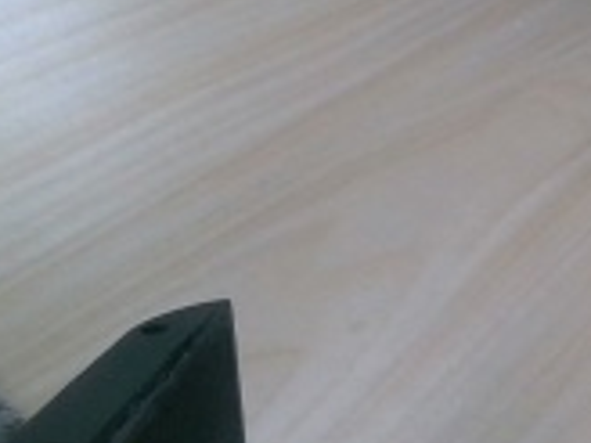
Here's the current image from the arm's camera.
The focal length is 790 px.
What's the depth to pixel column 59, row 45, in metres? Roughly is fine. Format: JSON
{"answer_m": 0.24}
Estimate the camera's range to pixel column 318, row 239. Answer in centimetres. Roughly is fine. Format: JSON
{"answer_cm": 19}
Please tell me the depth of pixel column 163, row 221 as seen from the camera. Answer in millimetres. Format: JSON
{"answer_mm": 198}
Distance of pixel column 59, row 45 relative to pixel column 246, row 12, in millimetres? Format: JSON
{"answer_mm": 53}
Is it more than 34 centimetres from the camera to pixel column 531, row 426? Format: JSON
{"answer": false}
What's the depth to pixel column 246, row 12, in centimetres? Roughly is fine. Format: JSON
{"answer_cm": 25}
